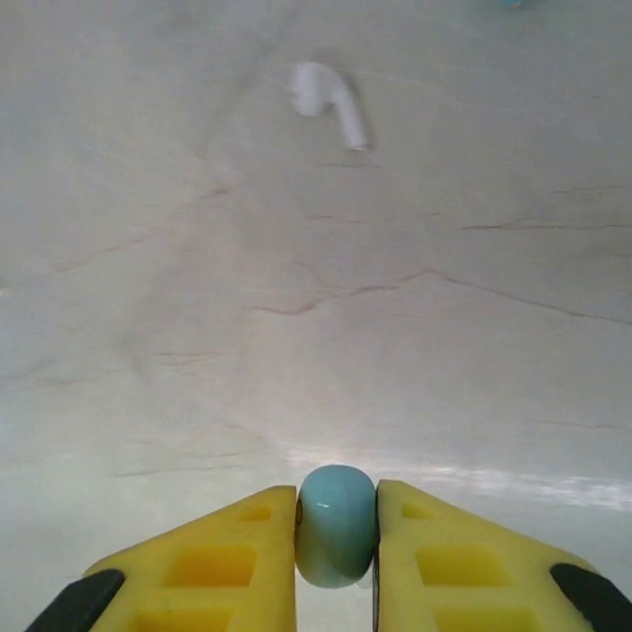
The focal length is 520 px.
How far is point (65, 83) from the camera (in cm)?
21.5
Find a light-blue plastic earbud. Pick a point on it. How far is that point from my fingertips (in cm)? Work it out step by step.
Where the fingertips would meet: pixel (335, 512), depth ≈ 9.3 cm
Light-blue plastic earbud: pixel (336, 526), depth ≈ 8.2 cm
Forward = object depth − fingertip depth = 8.2 − 9.3 = -1.1 cm
Right of the fingertips ≈ 0.0 cm
Down from the fingertips ≈ -0.2 cm
Distance = √(forward² + right² + down²) = √((-1.1)² + 0.0² + (-0.2)²) = 1.1 cm
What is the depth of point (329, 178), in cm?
17.2
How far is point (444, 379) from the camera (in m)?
0.167
